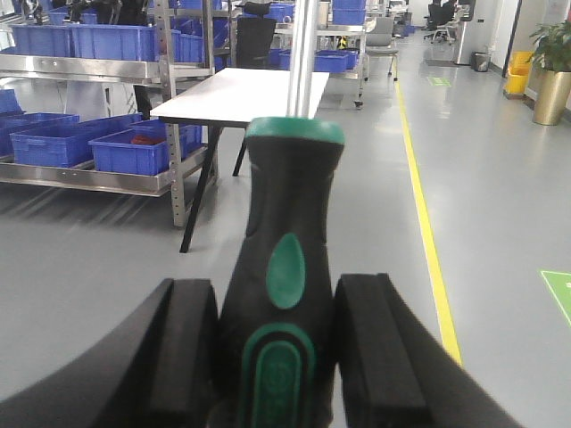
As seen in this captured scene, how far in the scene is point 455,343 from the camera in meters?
1.599

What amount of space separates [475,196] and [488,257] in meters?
0.713

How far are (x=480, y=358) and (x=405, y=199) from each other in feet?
4.153

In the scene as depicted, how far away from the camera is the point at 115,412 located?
6.5cm

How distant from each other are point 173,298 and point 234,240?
6.988 feet

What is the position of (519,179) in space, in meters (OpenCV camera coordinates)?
(1.635, -0.103, 3.002)

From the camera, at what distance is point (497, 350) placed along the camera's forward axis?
1573mm

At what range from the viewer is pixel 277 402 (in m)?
0.094

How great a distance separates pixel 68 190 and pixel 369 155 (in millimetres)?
2112

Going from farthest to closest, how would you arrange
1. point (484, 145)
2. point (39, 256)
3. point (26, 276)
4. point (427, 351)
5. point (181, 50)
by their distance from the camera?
point (484, 145), point (181, 50), point (39, 256), point (26, 276), point (427, 351)

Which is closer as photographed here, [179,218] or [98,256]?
[98,256]

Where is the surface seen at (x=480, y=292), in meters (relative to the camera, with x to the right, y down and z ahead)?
(0.855, 0.412, 1.871)

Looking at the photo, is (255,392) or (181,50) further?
(181,50)

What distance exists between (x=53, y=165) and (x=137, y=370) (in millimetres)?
2374

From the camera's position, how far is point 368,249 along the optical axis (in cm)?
216.1

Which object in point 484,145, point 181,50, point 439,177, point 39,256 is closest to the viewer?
point 39,256

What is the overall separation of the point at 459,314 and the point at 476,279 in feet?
0.935

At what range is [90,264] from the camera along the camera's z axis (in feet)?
6.614

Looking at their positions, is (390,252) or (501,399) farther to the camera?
(390,252)

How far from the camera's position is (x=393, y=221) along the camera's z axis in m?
2.421

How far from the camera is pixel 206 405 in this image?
0.298 ft

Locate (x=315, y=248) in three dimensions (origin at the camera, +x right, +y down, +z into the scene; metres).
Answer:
(0.009, 0.013, 0.103)

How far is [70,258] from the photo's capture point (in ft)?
6.759
